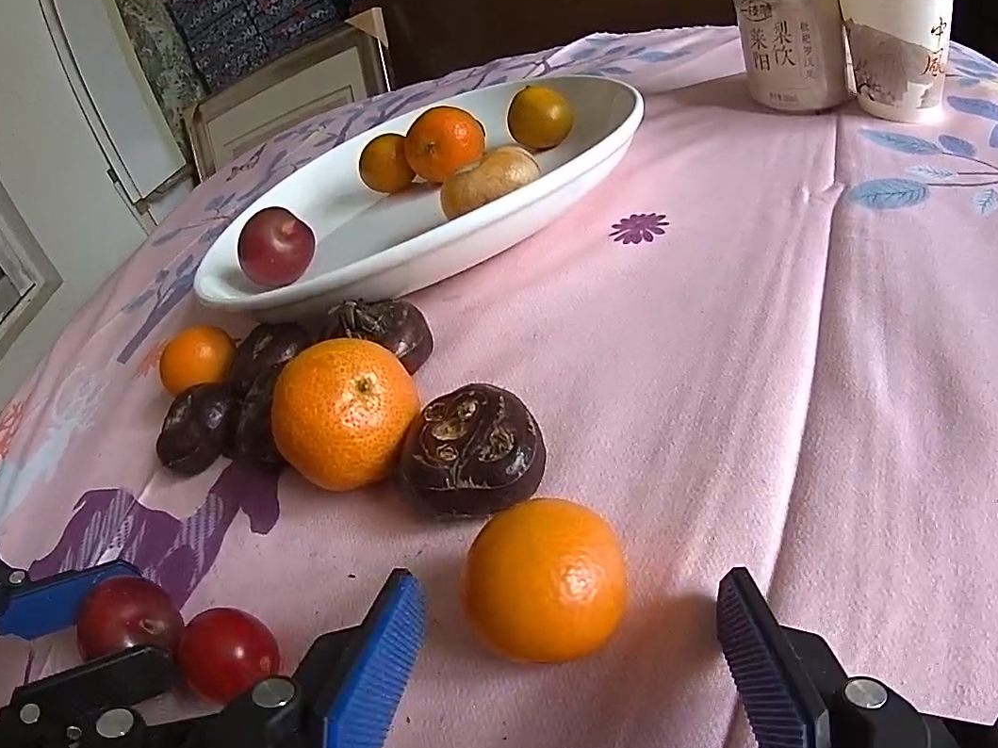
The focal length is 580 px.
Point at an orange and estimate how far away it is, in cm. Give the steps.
Position in the image: (546, 570)
Endpoints: (463, 580), (626, 580)
Apparent size = 626 - 463 = 163 px
True size ≈ 3.4 cm
Depth = focal length · true size / apparent size = 580 · 3.4 / 163 = 12.1 cm
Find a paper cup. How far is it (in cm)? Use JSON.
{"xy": [896, 17], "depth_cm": 20.5}
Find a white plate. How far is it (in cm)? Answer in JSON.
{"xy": [357, 268], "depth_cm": 18.6}
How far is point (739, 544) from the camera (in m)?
0.133
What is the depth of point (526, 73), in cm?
43.5
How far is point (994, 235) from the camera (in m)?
0.173
